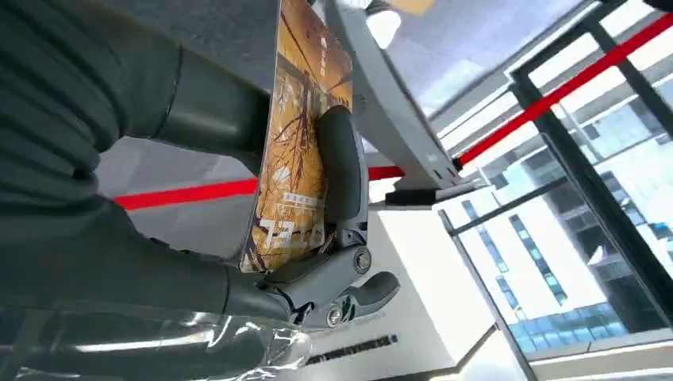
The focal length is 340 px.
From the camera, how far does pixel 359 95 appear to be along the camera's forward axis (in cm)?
139.1

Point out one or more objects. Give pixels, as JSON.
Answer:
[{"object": "orange card", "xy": [295, 143]}]

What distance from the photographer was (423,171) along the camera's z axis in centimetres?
124.3

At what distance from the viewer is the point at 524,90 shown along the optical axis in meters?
3.224
